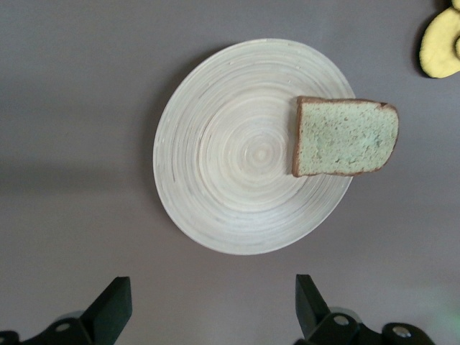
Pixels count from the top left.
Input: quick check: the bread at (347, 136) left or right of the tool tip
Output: right
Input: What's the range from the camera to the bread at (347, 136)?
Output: 0.388 metres
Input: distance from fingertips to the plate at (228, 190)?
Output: 0.245 metres
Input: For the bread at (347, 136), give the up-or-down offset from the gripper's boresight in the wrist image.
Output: up: 0.096 metres
